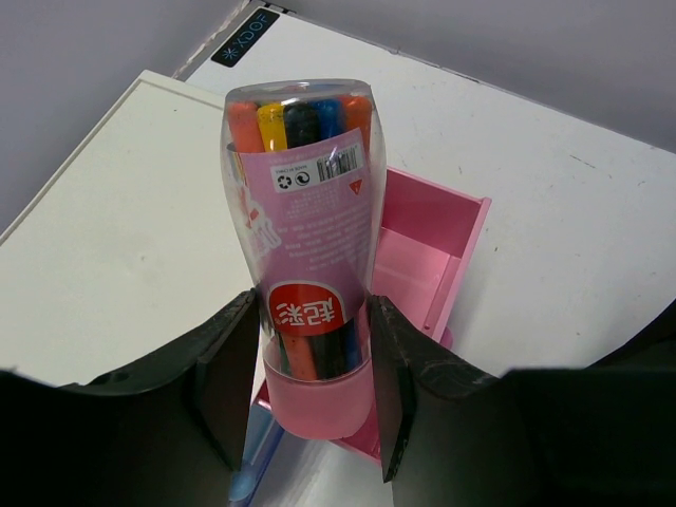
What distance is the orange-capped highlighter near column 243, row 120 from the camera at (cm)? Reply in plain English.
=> The depth of the orange-capped highlighter near column 243, row 120 is 10.9 centimeters.
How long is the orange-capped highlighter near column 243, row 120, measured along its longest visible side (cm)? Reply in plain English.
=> Measured along its longest side, the orange-capped highlighter near column 243, row 120 is about 1.3 centimeters.
